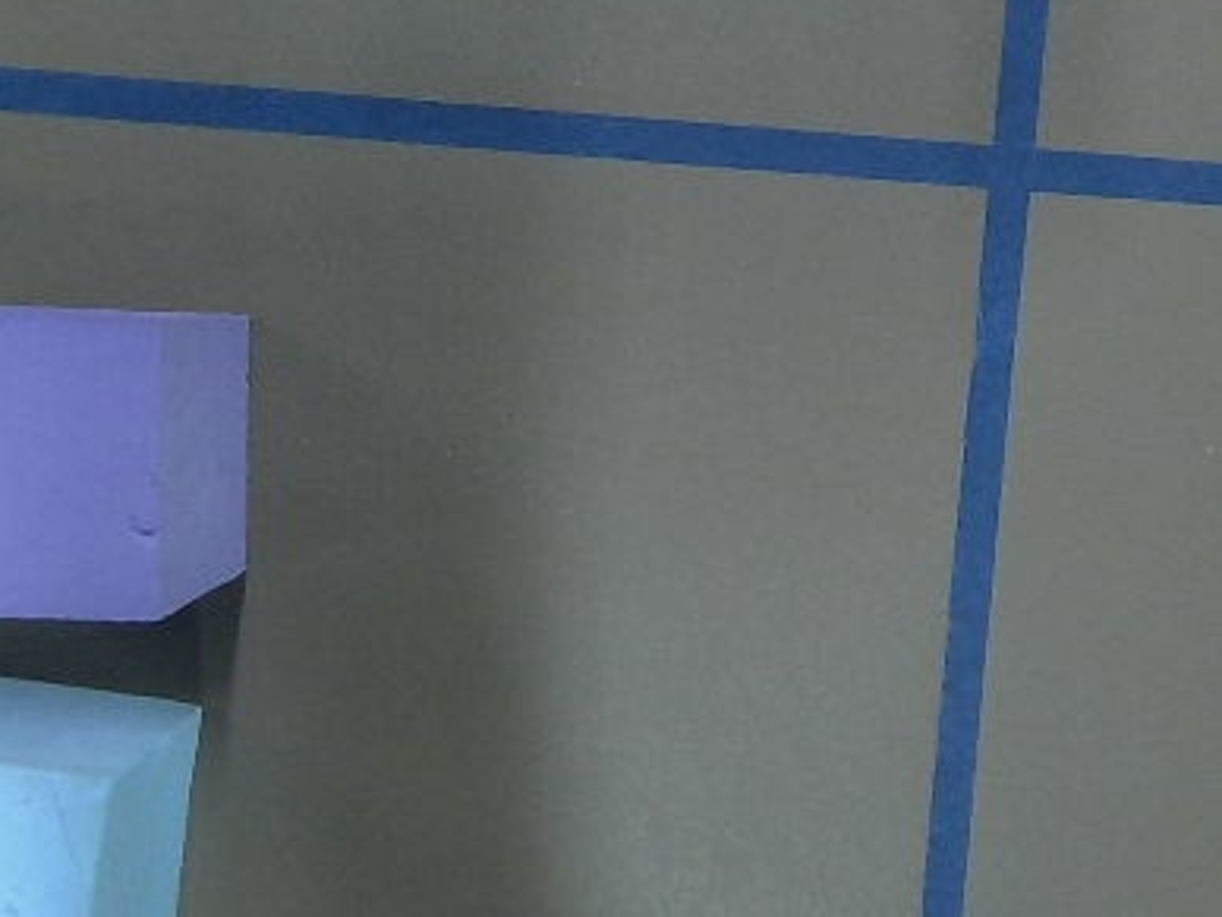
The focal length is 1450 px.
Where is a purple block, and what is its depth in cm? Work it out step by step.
Location: (45, 458)
Edge pixels: (41, 615), (48, 309)
Size in the image = √((48 - 41)² + (615 - 309)²) = 306 px
Real size ≈ 5.9 cm
Depth = focal length × real size / size in the image = 1450 × 5.9 / 306 = 28.0 cm
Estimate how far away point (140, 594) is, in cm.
28.3
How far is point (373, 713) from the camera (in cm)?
34.7
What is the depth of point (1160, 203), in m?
0.344
